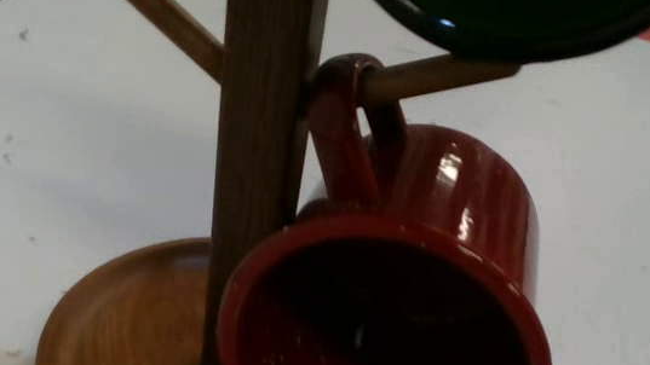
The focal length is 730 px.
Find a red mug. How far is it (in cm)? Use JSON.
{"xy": [391, 296], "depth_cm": 28.4}
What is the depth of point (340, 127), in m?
0.205
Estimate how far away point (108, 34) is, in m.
0.530
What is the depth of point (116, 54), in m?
0.511
